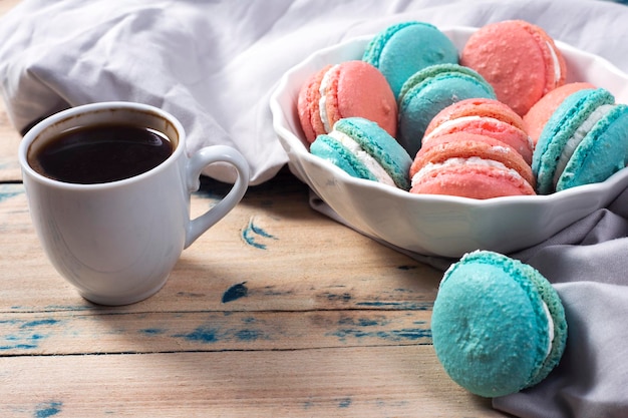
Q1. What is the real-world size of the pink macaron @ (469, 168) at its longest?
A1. 4.4 cm

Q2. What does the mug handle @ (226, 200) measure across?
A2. 2.3 cm

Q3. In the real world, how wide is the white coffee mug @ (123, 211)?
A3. 7.8 cm

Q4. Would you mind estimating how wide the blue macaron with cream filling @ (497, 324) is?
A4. 4.9 cm

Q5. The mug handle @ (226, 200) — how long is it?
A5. 4.2 cm

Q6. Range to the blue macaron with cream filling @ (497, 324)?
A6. 39.1 cm

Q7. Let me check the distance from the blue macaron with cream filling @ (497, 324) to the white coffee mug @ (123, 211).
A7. 13.6 cm

